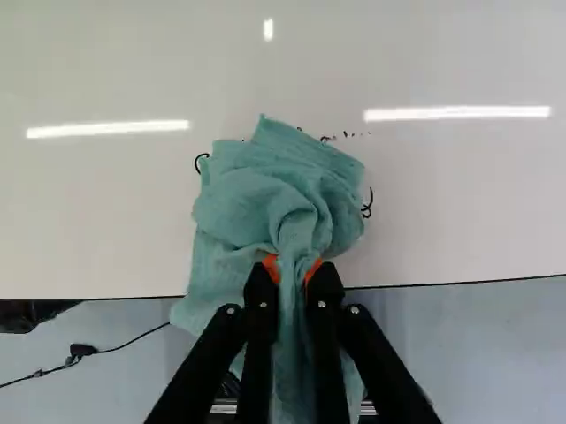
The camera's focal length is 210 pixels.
Between the surface at (290,51) and the surface at (104,341), the one that lies farther from the camera is the surface at (104,341).
From the camera's viewpoint, the farther of the surface at (506,321) and the surface at (377,76) is the surface at (506,321).
In this image, the depth of the surface at (523,321) is roughly ninety-three centimetres.
In the real scene, the surface at (290,51) and the surface at (104,341) are separated by one hundred forty-six centimetres, point to point.
